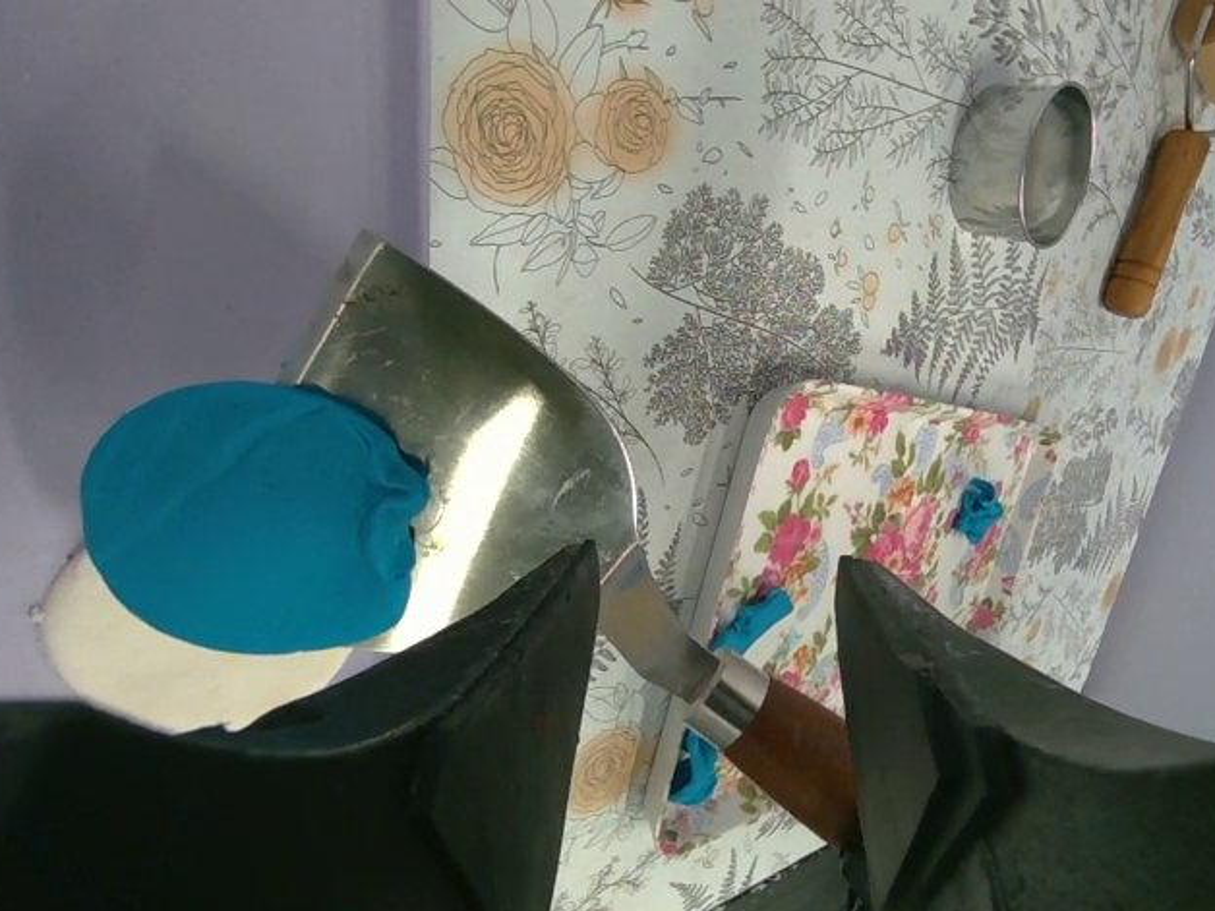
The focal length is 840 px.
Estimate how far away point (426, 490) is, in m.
0.154
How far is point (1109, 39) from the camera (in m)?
0.436
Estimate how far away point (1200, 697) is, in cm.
77.6
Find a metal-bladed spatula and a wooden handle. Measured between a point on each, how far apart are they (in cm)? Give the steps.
Metal-bladed spatula: pixel (413, 352), depth ≈ 14.3 cm
Wooden handle: pixel (1183, 149), depth ≈ 51.1 cm
Offset in the image plane ≈ 37.9 cm
Depth offset = 51.1 − 14.3 = 36.8 cm
Distance = √(offset in the image plane² + depth offset²) = √(37.9² + 36.8²) = 52.8 cm
